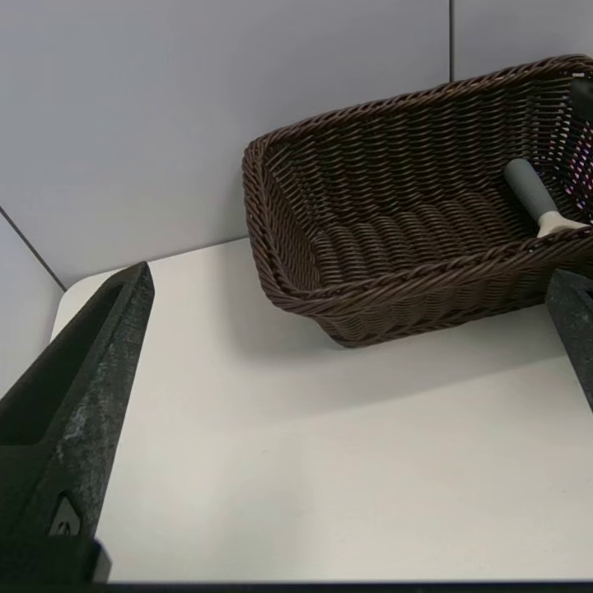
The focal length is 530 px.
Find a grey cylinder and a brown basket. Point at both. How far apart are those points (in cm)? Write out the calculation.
Grey cylinder: pixel (522, 175), depth ≈ 44.3 cm
Brown basket: pixel (401, 254), depth ≈ 44.7 cm
Offset in the image plane ≈ 12.0 cm
Depth offset = 44.7 - 44.3 = 0.4 cm
Straight-line distance = √(offset in the image plane² + depth offset²) = √(12.0² + 0.4²) = 12.0 cm
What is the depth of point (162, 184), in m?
0.471
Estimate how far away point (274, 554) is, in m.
0.323
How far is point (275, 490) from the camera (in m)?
0.349
